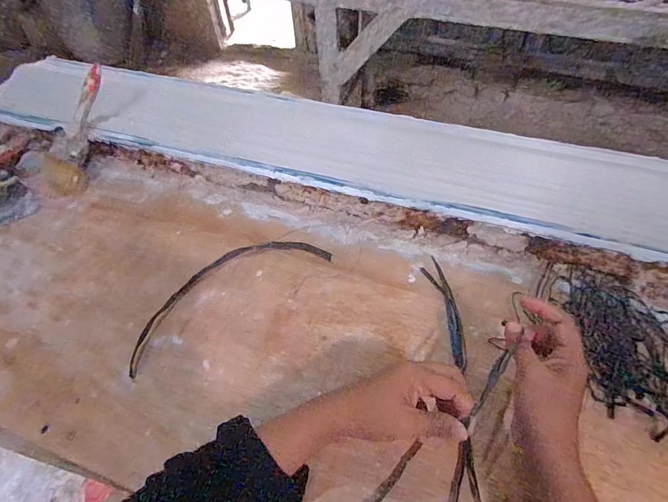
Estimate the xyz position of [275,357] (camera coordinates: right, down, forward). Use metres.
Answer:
(-0.066, 0.120, 0.441)

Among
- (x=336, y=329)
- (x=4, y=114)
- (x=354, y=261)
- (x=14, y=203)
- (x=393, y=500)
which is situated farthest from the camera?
(x=4, y=114)

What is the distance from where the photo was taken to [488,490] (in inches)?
13.87

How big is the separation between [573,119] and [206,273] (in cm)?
238.3

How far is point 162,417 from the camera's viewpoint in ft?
1.31

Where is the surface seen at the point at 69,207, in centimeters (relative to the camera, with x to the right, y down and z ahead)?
(-40.8, -6.7, 60.3)

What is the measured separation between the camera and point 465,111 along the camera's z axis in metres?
2.36

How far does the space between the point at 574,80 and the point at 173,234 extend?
232.0cm

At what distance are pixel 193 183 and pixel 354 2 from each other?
0.98m

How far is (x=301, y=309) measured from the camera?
0.48 metres

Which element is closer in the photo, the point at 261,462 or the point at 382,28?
the point at 261,462

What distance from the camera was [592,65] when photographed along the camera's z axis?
2017mm

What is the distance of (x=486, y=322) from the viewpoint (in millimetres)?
460

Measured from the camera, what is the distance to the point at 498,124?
7.639 feet

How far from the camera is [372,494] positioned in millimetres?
355

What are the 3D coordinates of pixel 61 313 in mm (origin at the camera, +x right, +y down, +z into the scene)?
(-335, 76, 479)

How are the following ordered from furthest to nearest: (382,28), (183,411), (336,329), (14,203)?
1. (382,28)
2. (14,203)
3. (336,329)
4. (183,411)

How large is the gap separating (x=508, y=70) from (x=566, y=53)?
27.9 centimetres

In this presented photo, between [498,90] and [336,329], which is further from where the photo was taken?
[498,90]

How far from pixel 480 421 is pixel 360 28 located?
51.01 inches

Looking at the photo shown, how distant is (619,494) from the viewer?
35.4cm

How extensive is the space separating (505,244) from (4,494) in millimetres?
1391

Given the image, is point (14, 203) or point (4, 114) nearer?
point (14, 203)
